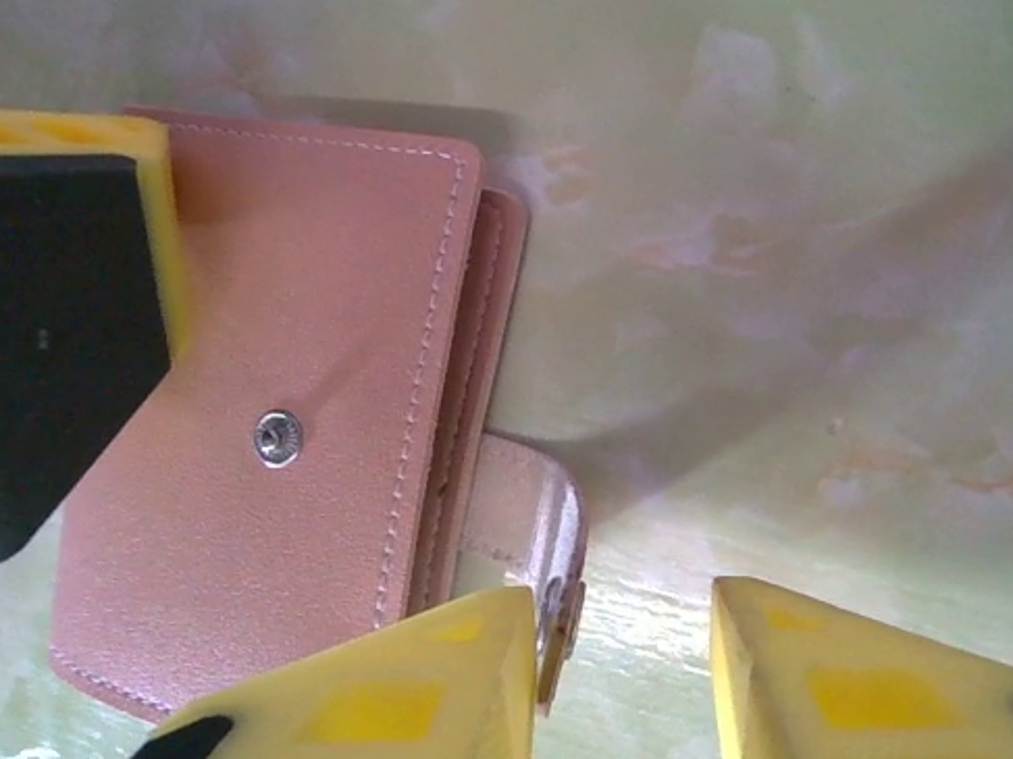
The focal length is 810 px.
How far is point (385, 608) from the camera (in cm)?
13.4
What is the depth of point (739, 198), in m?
0.126
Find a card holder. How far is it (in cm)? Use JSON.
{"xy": [275, 510], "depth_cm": 13.8}
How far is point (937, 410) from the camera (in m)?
0.120
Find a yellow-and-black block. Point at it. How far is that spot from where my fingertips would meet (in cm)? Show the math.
Where the fingertips would meet: at (622, 619), depth ≈ 9.3 cm
Yellow-and-black block: at (63, 321), depth ≈ 10.5 cm
Ahead = object depth - fingertip depth = 10.5 - 9.3 = 1.2 cm
Right of the fingertips ≈ -7.3 cm
Down from the fingertips ≈ -3.4 cm
Straight-line distance = √(ahead² + right² + down²) = √(1.2² + (-7.3)² + (-3.4)²) = 8.1 cm
